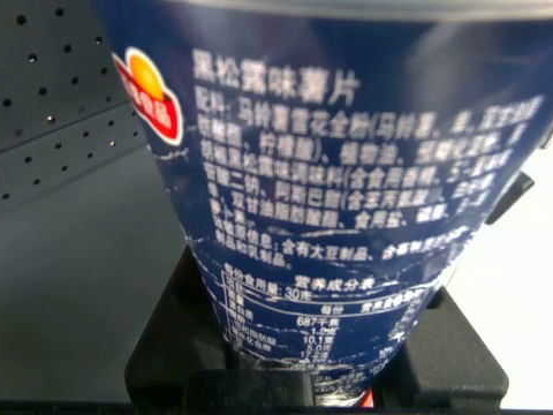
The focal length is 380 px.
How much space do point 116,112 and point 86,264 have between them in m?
0.13

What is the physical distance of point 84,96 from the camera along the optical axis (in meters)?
0.29

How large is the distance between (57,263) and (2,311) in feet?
0.14

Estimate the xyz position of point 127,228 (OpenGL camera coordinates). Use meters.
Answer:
(-0.119, -0.017, -0.298)

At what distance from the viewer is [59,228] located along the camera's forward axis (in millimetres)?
280

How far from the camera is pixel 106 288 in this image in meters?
0.26

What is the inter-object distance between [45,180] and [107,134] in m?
0.06

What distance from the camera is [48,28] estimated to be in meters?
0.24

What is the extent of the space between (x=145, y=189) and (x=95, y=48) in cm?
11.7

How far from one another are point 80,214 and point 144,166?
7.7 centimetres

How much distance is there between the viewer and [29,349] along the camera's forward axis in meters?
0.22

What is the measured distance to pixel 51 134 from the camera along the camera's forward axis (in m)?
0.28

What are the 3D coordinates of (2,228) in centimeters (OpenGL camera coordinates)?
(-20.0, -1.6, -26.7)

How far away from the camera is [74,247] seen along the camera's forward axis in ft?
0.90

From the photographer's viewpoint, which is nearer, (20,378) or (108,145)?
(20,378)

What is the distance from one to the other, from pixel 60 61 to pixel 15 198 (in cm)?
10.8

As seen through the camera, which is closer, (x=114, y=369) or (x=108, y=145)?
(x=114, y=369)

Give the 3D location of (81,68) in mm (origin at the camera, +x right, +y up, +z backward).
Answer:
(-143, 102, -271)

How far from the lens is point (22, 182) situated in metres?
0.28

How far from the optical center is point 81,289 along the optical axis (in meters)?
0.25
